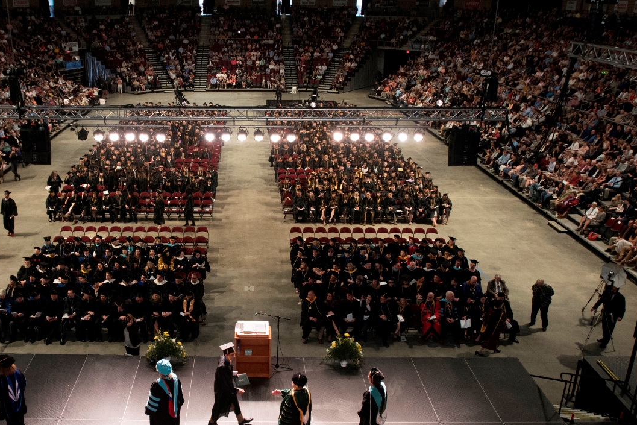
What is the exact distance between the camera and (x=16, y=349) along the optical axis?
11647mm

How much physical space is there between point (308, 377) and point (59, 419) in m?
4.40

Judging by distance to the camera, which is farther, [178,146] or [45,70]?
[45,70]

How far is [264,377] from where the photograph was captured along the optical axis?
1099 cm

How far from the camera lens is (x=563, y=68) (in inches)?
1241

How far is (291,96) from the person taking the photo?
141 ft

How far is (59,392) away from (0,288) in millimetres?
5937

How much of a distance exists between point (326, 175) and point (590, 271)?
28.1ft

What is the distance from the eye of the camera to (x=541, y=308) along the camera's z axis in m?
14.1

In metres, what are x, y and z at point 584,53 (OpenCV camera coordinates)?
(10.31, -6.23, 26.65)

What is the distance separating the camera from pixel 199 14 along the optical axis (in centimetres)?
5113

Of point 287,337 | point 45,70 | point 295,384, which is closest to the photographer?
point 295,384

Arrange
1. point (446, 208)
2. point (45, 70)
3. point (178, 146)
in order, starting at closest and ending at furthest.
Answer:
point (446, 208), point (178, 146), point (45, 70)

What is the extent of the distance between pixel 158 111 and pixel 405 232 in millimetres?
10656

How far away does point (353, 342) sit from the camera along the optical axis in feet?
38.2

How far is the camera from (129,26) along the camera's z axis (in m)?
47.3

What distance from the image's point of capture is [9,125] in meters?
27.2

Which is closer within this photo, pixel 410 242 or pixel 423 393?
pixel 423 393

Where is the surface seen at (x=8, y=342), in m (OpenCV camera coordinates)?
(-6.50, 2.70, 12.03)

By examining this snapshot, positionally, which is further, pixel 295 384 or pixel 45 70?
pixel 45 70

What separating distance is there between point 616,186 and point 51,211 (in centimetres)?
1816

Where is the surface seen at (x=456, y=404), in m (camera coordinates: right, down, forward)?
(2.25, 3.23, 10.61)

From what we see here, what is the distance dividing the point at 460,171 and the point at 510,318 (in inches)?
608
